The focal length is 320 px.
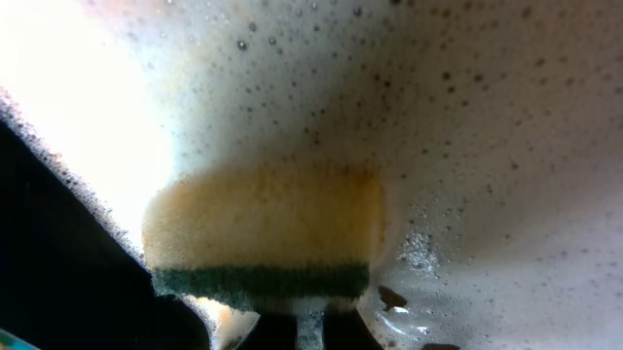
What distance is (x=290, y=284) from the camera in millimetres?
72

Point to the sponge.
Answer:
[261, 233]

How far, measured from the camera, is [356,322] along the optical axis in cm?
6.4
